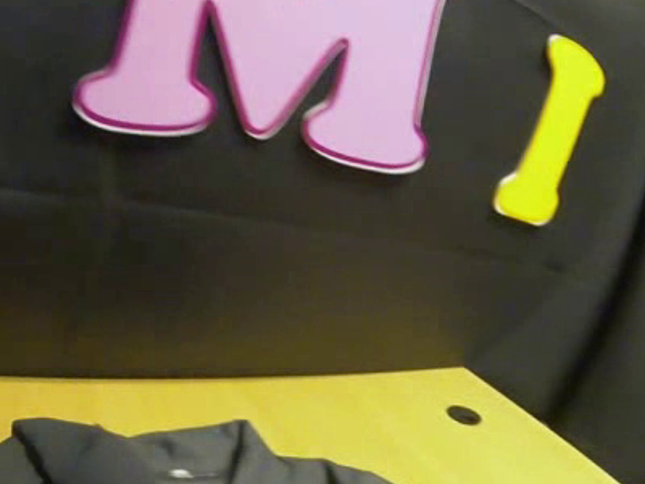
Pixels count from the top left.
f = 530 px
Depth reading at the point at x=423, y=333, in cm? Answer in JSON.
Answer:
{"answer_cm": 72.0}
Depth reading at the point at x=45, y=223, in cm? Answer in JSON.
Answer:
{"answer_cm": 40.5}
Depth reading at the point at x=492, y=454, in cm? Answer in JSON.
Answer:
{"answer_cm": 58.9}
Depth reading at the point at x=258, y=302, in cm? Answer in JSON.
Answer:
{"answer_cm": 56.1}
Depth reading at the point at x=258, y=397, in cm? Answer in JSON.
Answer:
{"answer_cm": 59.0}
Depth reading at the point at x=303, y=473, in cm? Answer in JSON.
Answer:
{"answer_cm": 45.0}
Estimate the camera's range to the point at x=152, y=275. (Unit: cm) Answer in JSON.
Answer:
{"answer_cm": 48.4}
